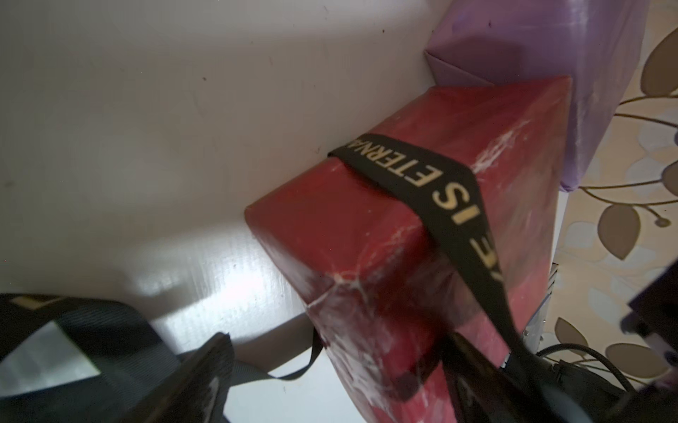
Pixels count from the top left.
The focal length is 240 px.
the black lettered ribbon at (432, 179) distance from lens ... 8.0 centimeters
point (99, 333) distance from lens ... 8.7 centimeters
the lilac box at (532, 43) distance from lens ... 11.2 centimeters
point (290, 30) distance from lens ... 10.5 centimeters
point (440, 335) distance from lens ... 8.6 centimeters
